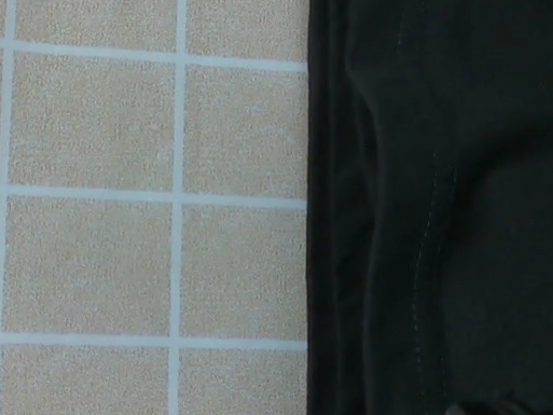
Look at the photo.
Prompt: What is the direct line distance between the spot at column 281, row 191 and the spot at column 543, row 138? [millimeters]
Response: Around 71 millimeters.

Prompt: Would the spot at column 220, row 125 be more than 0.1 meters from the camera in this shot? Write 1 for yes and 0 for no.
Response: 1

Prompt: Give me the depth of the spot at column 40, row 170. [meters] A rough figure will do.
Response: It's 0.25 meters away.

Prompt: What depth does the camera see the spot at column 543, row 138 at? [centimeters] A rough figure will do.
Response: The spot at column 543, row 138 sits about 27 centimeters away.

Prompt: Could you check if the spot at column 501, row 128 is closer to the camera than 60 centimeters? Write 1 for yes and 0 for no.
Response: 1

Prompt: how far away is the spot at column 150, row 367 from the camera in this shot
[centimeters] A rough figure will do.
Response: Estimated at 26 centimeters.

